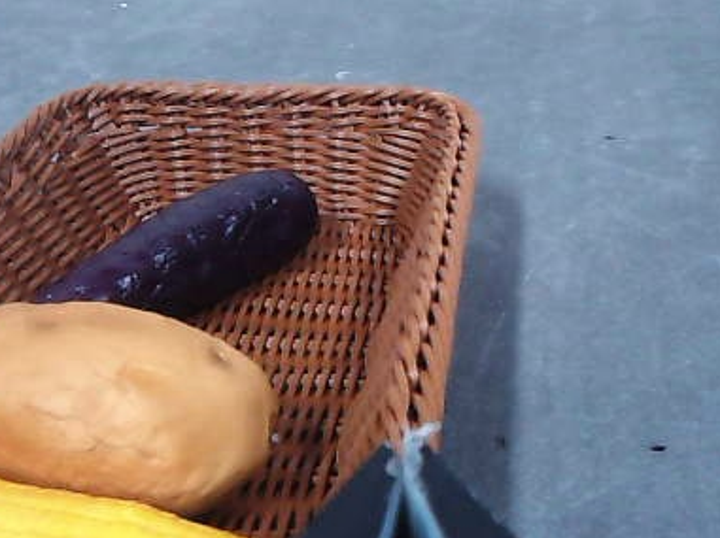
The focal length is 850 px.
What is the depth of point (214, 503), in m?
0.230
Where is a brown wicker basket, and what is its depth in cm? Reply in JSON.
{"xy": [350, 329], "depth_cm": 32.7}
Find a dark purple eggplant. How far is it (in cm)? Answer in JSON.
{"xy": [229, 235], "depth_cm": 31.9}
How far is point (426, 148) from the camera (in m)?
0.356
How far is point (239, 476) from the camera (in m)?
0.231
